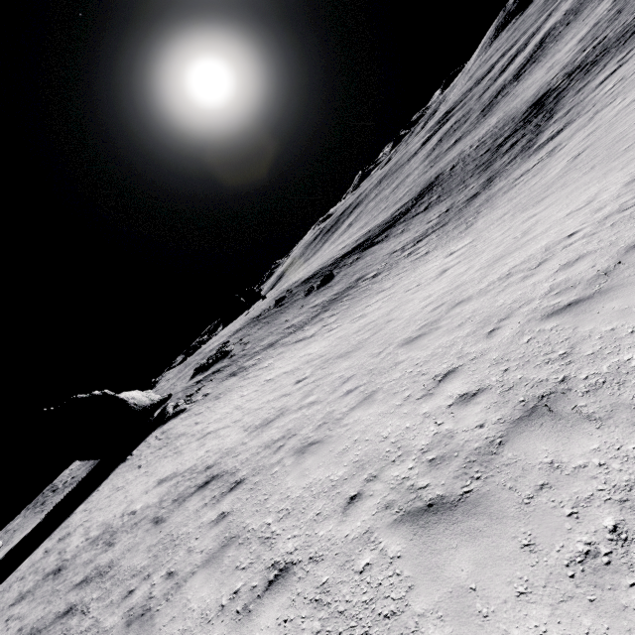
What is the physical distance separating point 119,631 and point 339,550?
5065 millimetres

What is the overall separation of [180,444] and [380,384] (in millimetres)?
13218

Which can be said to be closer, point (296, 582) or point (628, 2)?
point (296, 582)

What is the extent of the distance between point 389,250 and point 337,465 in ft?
96.4

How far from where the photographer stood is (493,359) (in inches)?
215

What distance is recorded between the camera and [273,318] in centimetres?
3741

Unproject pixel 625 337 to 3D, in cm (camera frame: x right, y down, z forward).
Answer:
(382, 25, 394)

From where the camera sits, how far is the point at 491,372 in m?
5.16

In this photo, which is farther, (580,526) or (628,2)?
(628,2)

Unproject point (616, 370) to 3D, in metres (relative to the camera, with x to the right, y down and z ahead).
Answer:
(3.41, 0.60, 3.62)

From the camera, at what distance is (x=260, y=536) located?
5.45 meters

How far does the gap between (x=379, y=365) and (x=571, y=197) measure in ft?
29.8

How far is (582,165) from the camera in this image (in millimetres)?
14031

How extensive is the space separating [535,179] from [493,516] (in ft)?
71.6

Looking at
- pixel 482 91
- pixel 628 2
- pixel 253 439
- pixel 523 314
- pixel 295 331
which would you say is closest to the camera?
pixel 523 314

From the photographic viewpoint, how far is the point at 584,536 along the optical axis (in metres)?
2.49

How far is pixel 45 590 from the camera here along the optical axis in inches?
402

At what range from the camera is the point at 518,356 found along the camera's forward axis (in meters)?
5.06

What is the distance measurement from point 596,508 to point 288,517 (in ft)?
14.2

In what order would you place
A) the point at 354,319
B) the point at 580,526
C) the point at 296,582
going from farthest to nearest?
the point at 354,319, the point at 296,582, the point at 580,526

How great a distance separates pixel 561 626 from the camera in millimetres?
2154

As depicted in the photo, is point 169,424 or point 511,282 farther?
point 169,424

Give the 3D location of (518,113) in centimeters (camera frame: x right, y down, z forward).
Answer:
(2197, -2230, 3472)
